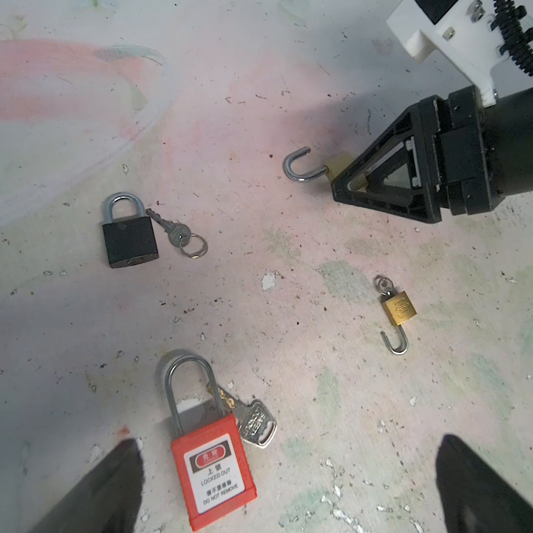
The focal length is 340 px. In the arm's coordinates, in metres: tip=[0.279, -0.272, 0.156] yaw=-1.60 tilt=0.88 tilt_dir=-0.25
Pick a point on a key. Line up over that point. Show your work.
Key: pixel (257, 423)
Where the gripper would land: (226, 427)
Error right in the picture ≈ 0.022 m
Error up in the picture ≈ 0.002 m
Picture right, in the arm's axes = (cos(yaw), sin(yaw)) = (cos(-1.60), sin(-1.60)) = (-0.029, -1.000)
Picture up, in the arm's axes = (-sin(yaw), cos(yaw)) = (1.000, -0.029)
Move = error right * picture right + error up * picture up = 0.022 * (-0.029, -1.000) + 0.002 * (1.000, -0.029) = (0.001, -0.022) m
Goal = tip + move = (0.279, -0.272) + (0.001, -0.022) = (0.280, -0.294) m
Length of the move = sqrt(0.001^2 + (-0.022)^2) = 0.022 m
Lined up to begin with (within 0.02 m)? 0.022 >= 0.02, so no
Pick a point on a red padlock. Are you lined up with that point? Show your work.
Red padlock: pixel (212, 471)
Where the gripper would land: (226, 427)
Error right in the picture ≈ -0.007 m
Error up in the picture ≈ -0.021 m
Picture right, in the arm's axes = (cos(yaw), sin(yaw)) = (cos(-1.60), sin(-1.60)) = (-0.029, -1.000)
Picture up, in the arm's axes = (-sin(yaw), cos(yaw)) = (1.000, -0.029)
Move = error right * picture right + error up * picture up = -0.007 * (-0.029, -1.000) + (-0.021) * (1.000, -0.029) = (-0.021, 0.008) m
Goal = tip + move = (0.279, -0.272) + (-0.021, 0.008) = (0.258, -0.264) m
Length of the move = sqrt((-0.021)^2 + 0.008^2) = 0.022 m
Lined up (within 0.02 m)? 0.022 >= 0.02, so no
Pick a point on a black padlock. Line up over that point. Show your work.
Black padlock: pixel (129, 237)
Where the gripper would land: (226, 427)
Error right in the picture ≈ -0.073 m
Error up in the picture ≈ 0.112 m
Picture right, in the arm's axes = (cos(yaw), sin(yaw)) = (cos(-1.60), sin(-1.60)) = (-0.029, -1.000)
Picture up, in the arm's axes = (-sin(yaw), cos(yaw)) = (1.000, -0.029)
Move = error right * picture right + error up * picture up = -0.073 * (-0.029, -1.000) + 0.112 * (1.000, -0.029) = (0.114, 0.070) m
Goal = tip + move = (0.279, -0.272) + (0.114, 0.070) = (0.393, -0.202) m
Length of the move = sqrt(0.114^2 + 0.070^2) = 0.134 m
Lined up to begin with (within 0.02 m)? 0.134 >= 0.02, so no
